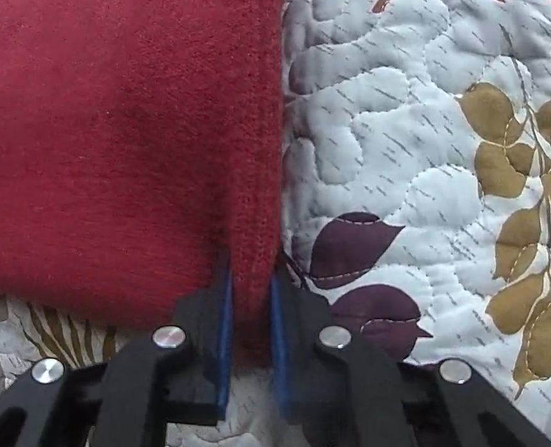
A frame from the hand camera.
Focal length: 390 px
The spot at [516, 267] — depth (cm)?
10.3 cm
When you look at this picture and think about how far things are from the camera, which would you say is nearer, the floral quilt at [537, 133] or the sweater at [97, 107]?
The floral quilt
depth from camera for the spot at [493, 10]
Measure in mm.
109 mm
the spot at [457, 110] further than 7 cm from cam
Yes
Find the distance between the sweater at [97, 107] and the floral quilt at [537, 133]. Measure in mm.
172 mm
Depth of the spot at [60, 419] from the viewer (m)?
0.059 m
